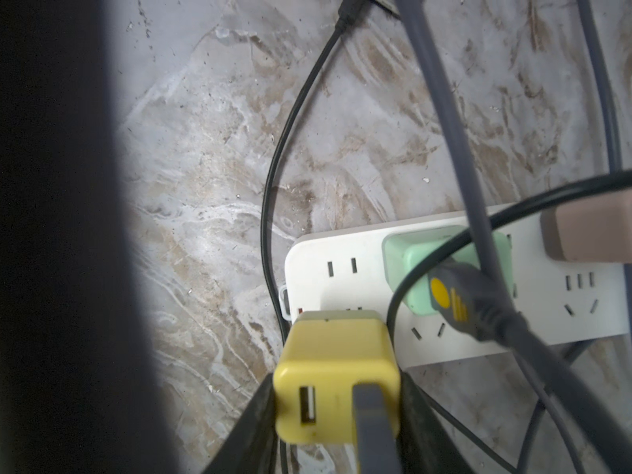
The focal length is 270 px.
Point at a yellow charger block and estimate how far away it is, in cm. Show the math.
Position in the image: (336, 354)
Edges: (273, 377), (400, 376)
Size in pixels = √((400 - 273)² + (377 - 376)²) = 127 px
Actual size ≈ 3.8 cm
Distance = focal length · actual size / size in pixels = 270 · 3.8 / 127 = 8.1 cm
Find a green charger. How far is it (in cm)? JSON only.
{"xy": [407, 247], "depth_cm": 10.5}
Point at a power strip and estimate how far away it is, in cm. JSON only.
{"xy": [568, 297], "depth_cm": 14.3}
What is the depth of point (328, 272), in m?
0.141
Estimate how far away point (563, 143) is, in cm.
16.7
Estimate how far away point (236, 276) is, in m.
0.170
